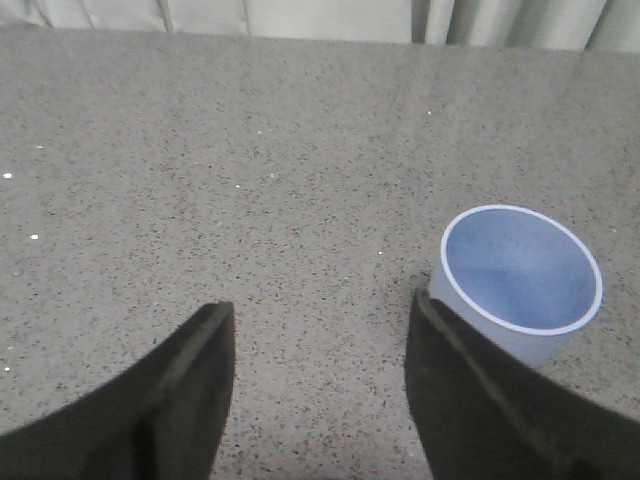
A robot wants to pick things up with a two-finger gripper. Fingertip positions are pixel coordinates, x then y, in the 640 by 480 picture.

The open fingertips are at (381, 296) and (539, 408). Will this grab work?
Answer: No

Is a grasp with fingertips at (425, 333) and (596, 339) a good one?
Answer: Yes

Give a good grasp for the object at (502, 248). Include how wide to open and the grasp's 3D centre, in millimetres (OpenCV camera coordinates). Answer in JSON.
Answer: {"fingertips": [[427, 254], [583, 342]], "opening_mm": 90, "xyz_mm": [98, 42, 268]}

